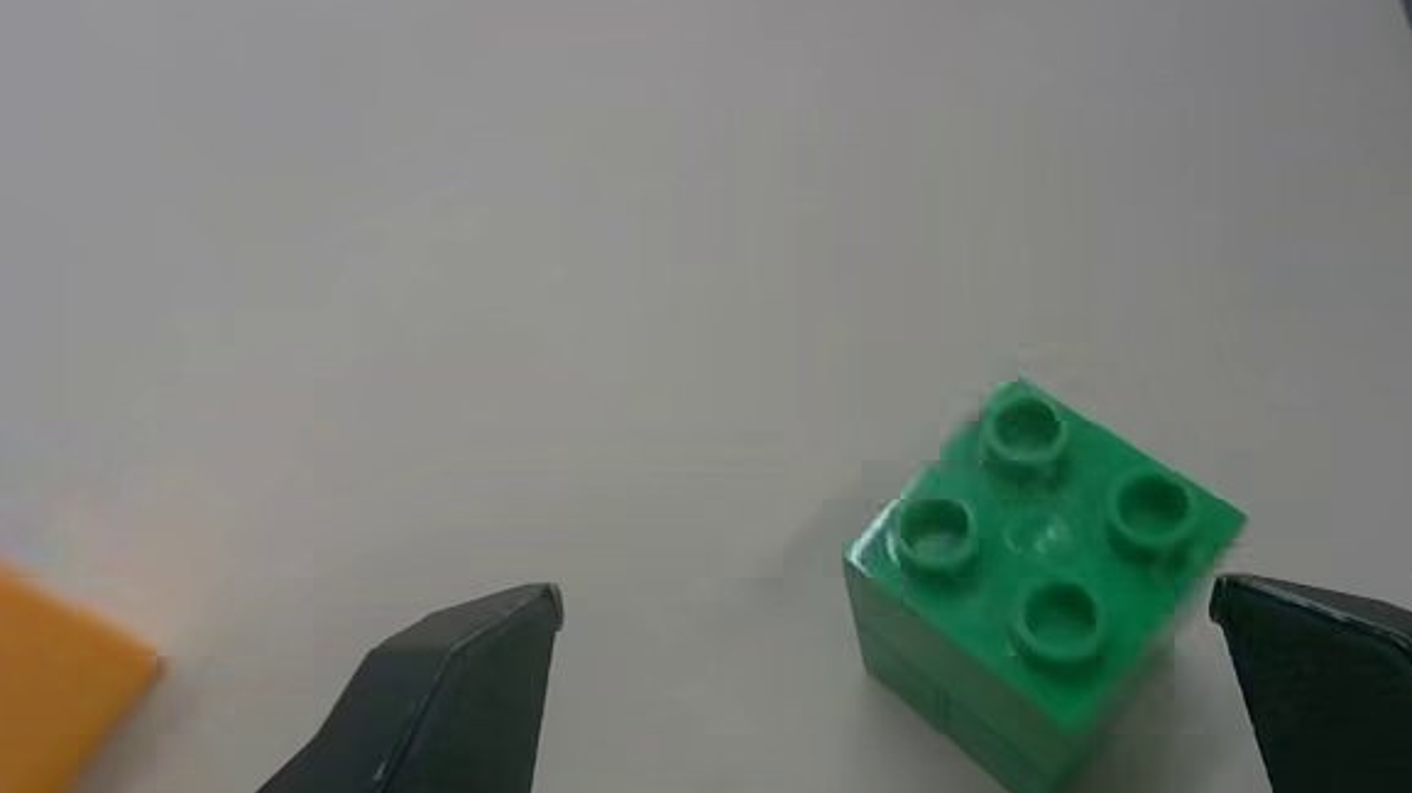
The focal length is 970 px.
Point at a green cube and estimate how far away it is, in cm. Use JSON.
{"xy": [1031, 564], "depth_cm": 10.4}
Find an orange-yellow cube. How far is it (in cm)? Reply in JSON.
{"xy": [74, 674], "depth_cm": 14.3}
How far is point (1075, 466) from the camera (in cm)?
10.9
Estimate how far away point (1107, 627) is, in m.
0.10
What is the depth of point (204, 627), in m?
0.16
